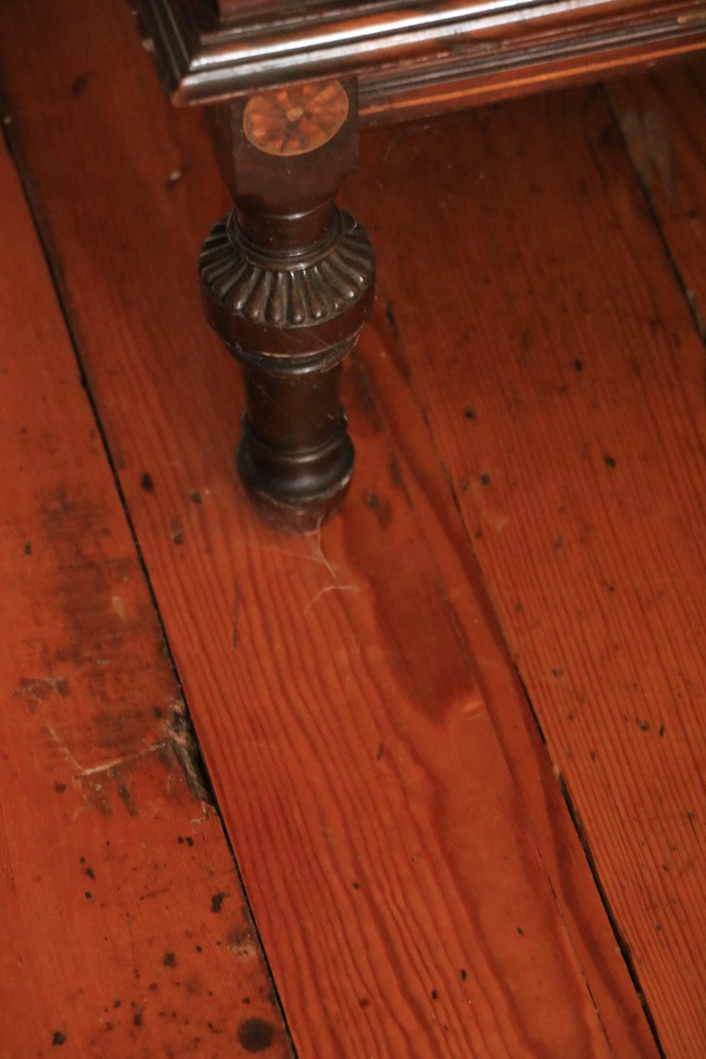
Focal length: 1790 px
**Question:** What depth would a depth sensor at the camera report for the reeded carving detail? Report lengths in cm. Round it.
**Answer:** Maybe 89 cm.

**Question:** how about the turned cabinet leg, is it farther than 200 cm from the camera
**Answer:** no

**Question:** The satinwood inlay medallion vs the point at (x=55, y=425), which is nearer the lens?
**Answer:** The satinwood inlay medallion sits closer.

